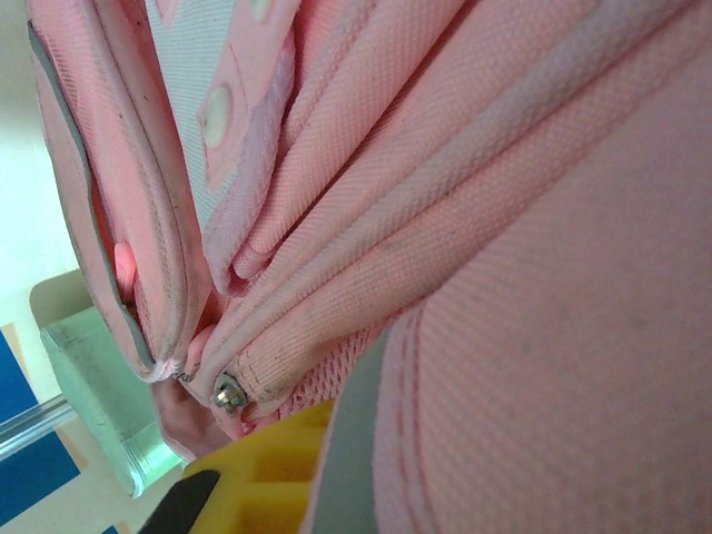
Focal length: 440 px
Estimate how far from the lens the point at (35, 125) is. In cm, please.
46.0 cm.
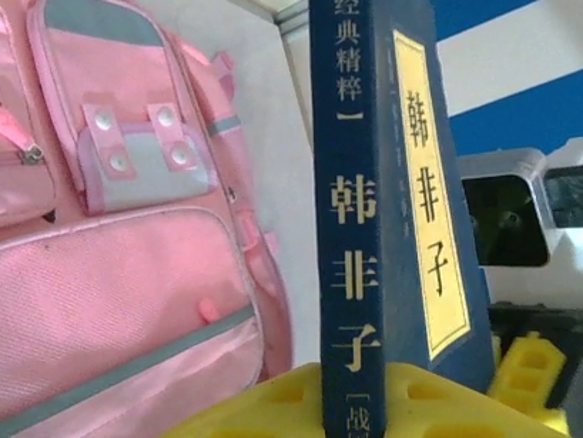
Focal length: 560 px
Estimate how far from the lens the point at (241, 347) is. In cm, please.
43.0 cm.
